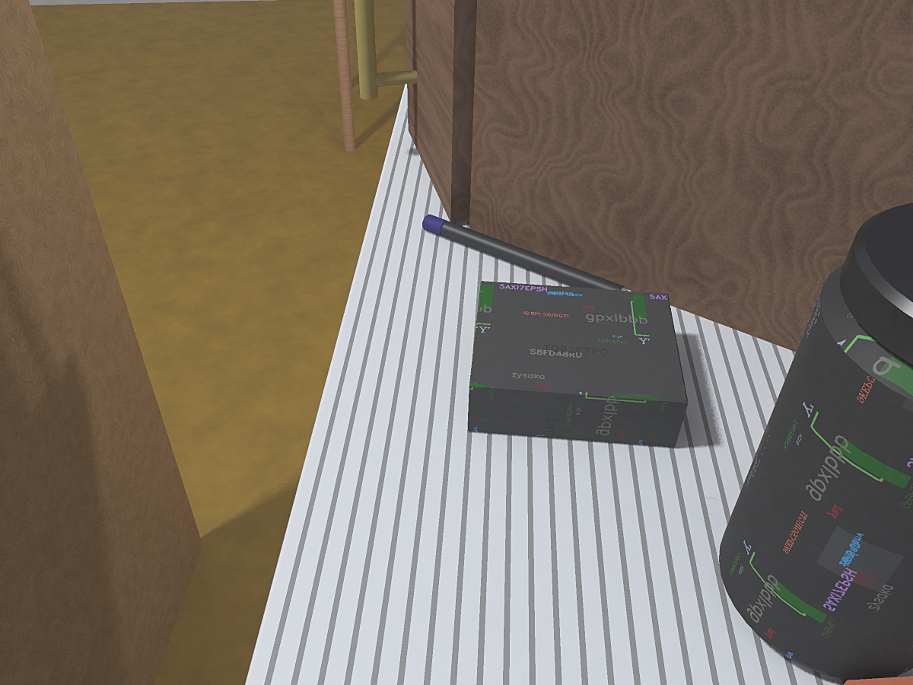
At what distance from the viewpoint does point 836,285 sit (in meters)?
0.217

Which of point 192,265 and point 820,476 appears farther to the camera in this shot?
point 192,265

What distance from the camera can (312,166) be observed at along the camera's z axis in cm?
201.7

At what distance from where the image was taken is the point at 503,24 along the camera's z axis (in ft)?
1.238

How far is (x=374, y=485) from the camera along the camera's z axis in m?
0.320

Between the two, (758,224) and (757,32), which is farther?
(758,224)

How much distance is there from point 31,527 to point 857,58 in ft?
2.363

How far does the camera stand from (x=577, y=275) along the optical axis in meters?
0.416

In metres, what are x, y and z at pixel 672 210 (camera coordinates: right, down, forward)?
(0.103, -0.063, 0.382)

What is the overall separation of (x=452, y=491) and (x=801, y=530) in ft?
0.438

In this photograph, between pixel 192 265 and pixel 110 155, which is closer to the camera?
pixel 192 265

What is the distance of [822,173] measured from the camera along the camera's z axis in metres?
0.333

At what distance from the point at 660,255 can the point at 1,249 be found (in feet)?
1.735

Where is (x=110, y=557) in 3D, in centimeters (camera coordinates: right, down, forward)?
(-37.6, 23.4, 86.8)

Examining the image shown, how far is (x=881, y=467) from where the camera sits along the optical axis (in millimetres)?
203

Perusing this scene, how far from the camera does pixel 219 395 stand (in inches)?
54.97

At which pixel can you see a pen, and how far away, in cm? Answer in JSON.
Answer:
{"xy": [516, 255], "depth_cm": 43.0}

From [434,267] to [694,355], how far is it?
0.471ft
